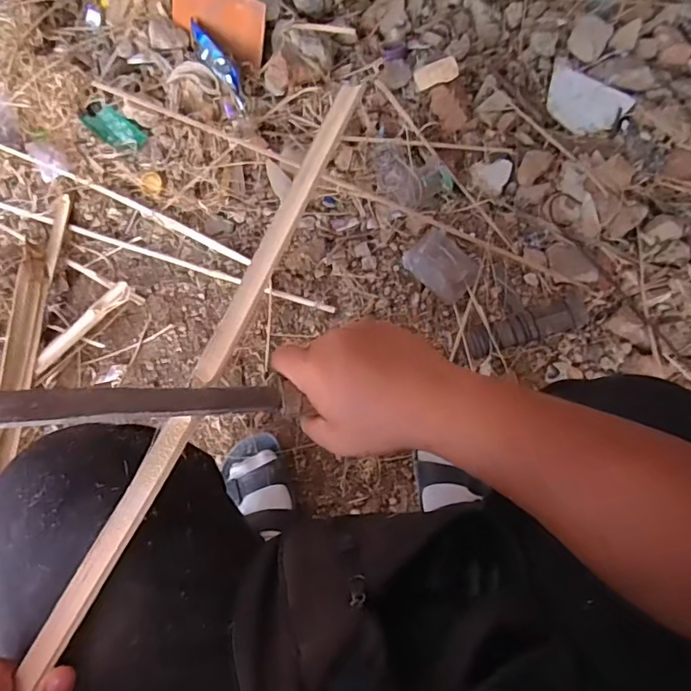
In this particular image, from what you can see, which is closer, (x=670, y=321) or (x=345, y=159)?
(x=670, y=321)

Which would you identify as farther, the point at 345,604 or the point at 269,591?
the point at 269,591

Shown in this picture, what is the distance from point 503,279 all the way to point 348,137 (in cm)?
38.7

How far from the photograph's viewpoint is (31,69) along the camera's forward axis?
930 millimetres

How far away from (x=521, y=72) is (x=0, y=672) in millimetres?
1190

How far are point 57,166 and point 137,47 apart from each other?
277mm

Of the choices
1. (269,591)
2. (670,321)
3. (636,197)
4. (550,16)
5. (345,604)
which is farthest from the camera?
(550,16)

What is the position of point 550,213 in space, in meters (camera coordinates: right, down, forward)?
(0.367, -0.236, 0.915)

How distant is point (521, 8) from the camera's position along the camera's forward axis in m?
1.07

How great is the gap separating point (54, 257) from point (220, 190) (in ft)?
1.01

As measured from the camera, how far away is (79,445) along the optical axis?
372 mm

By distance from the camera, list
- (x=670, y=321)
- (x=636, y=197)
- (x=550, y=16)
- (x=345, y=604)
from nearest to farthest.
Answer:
(x=345, y=604) < (x=670, y=321) < (x=636, y=197) < (x=550, y=16)

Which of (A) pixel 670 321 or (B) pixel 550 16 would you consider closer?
(A) pixel 670 321

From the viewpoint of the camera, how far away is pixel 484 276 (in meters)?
0.87

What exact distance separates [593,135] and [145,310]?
0.89 meters

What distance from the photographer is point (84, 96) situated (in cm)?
92.0

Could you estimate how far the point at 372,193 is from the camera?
926 millimetres

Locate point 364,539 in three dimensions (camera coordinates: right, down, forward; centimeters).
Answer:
(1.3, 13.7, 36.2)

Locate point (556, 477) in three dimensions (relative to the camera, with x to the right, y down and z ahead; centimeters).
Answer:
(12.5, 7.8, 30.2)

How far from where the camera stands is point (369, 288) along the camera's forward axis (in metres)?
0.88

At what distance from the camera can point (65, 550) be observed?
0.34 meters

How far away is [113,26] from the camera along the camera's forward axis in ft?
3.24

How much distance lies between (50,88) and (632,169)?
1064 millimetres
